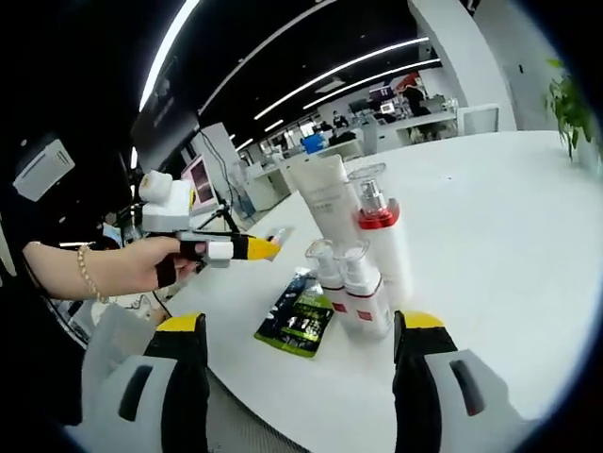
Input: Work out whether the spot at (280, 176) or the spot at (364, 253) is the more distant one.
[1] the spot at (364, 253)
[2] the spot at (280, 176)
Output: 2
Input: How far away from the viewer does the spot at (220, 246) sit?
[1] 15 cm
[2] 22 cm
Output: 2
Input: Tell me whether the spot at (378, 139) is closer to the camera than the spot at (289, 122).
[1] Yes
[2] No
Output: 1
Input: Does the gap between the lens and the spot at (147, 307) exceed 100 cm?
[1] Yes
[2] No
Output: 2
Input: How far does the spot at (390, 242) lie from the point of view of this shot?
[1] 10 cm
[2] 17 cm
Output: 2
